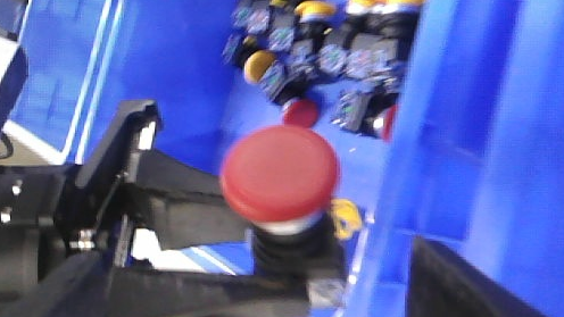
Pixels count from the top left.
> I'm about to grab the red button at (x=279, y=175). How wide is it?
roughly 36 mm
